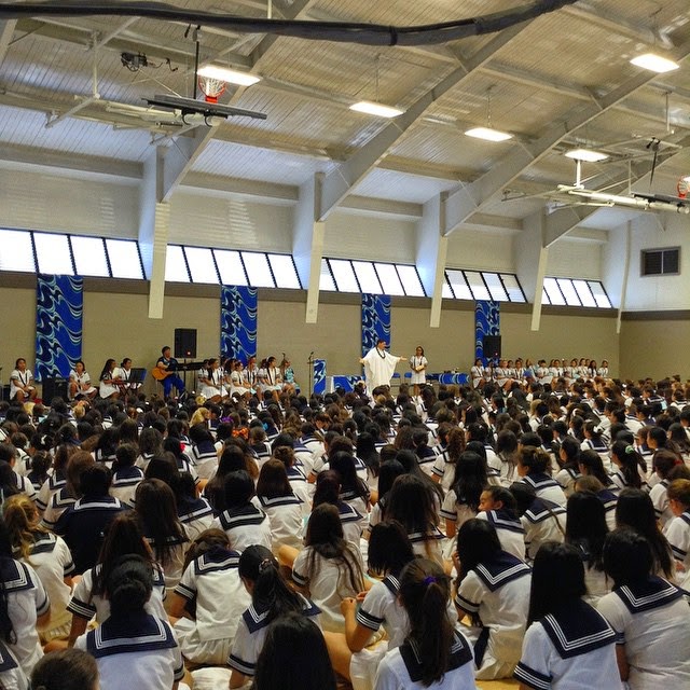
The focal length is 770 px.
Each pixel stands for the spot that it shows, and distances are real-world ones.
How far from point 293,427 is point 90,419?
2288mm

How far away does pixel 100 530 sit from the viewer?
4.50 m

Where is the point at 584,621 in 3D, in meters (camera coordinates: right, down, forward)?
(0.89, 1.03, 2.87)

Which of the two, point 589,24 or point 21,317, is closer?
point 589,24

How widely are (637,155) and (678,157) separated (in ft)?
14.9

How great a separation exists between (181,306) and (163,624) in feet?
52.5

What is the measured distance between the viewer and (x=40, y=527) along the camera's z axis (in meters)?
3.96

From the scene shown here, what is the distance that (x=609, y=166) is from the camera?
20.8 m

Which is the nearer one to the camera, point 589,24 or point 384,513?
point 384,513

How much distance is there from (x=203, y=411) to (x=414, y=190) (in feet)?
42.8

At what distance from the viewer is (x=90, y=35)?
483 inches

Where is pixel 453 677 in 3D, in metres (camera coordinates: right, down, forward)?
(0.38, 1.16, 2.69)

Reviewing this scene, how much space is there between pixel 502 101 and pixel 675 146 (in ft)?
14.0

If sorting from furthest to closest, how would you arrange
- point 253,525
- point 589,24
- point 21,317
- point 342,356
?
point 342,356, point 21,317, point 589,24, point 253,525

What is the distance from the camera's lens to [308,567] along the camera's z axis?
3.96m

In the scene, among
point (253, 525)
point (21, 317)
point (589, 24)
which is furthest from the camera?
point (21, 317)

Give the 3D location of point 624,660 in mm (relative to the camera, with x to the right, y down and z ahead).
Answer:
(1165, 1314, 3209)

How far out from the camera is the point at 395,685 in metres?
2.64

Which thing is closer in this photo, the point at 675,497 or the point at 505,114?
the point at 675,497

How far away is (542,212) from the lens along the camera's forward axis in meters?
23.7

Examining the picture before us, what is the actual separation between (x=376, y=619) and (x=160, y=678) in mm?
960

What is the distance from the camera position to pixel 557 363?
23.5m

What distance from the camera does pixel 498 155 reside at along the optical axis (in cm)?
1973
